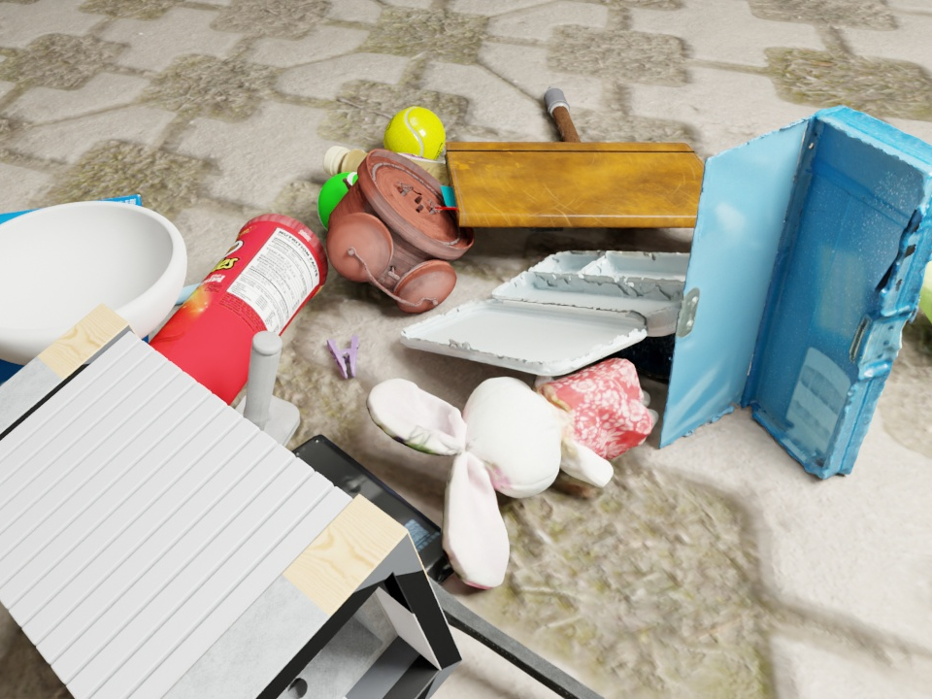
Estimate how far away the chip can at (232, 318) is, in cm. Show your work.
Edge pixels: (303, 224), (188, 374)
Actual size across the view ≈ 15.0 cm
Apparent size = √((303 − 188)² + (374 − 224)²) = 189 px
Focal length ≈ 890 px
Distance = focal length × actual size ÷ apparent size = 890 × 15.0 ÷ 189 = 70.6 cm
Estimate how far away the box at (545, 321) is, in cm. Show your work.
Edge pixels: (430, 352), (688, 254)
Actual size across the view ≈ 20.7 cm
Apparent size = √((688 − 430)² + (352 − 254)²) = 276 px
Distance = focal length × actual size ÷ apparent size = 890 × 20.7 ÷ 276 = 66.8 cm
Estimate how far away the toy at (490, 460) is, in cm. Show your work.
Edge pixels: (370, 414), (654, 414)
Actual size across the view ≈ 18.9 cm
Apparent size = 654 − 370 = 284 px
Distance = focal length × actual size ÷ apparent size = 890 × 18.9 ÷ 284 = 59.2 cm
